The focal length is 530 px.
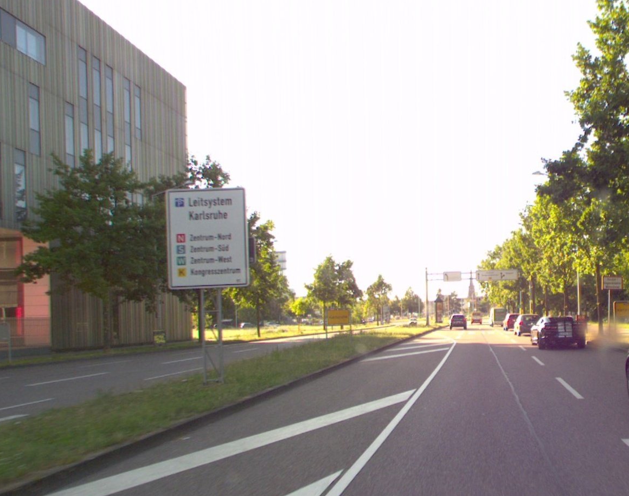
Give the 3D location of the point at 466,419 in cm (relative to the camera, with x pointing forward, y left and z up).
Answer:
(693, -208, -236)

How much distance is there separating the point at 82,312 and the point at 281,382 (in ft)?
108

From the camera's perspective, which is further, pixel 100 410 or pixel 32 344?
pixel 32 344

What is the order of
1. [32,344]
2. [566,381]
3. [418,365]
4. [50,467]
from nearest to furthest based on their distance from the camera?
[50,467] < [566,381] < [418,365] < [32,344]

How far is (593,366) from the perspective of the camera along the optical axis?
12403 mm

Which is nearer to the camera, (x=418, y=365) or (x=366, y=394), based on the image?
(x=366, y=394)

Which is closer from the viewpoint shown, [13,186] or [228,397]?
[228,397]

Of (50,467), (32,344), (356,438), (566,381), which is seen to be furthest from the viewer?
(32,344)

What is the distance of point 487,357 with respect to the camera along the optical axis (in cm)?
1710

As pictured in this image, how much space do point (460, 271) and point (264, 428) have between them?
181 ft

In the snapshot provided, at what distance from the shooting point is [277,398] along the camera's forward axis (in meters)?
10.2

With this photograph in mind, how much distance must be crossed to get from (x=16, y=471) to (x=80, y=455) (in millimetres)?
663

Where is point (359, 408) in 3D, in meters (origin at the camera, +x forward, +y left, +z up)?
(8.56, -0.74, -2.58)

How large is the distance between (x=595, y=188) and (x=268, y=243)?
29.8m

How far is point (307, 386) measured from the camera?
11.7 m

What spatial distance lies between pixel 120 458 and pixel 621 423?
5.95 metres

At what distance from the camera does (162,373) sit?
18.0 m

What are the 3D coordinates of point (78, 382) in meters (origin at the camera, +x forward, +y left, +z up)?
(17.02, 6.18, -3.80)

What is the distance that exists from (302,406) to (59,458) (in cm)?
392

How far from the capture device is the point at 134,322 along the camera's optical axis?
151 ft

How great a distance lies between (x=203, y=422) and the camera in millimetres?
7855

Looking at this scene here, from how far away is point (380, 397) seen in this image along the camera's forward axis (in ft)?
31.5

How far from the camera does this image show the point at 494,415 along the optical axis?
714cm
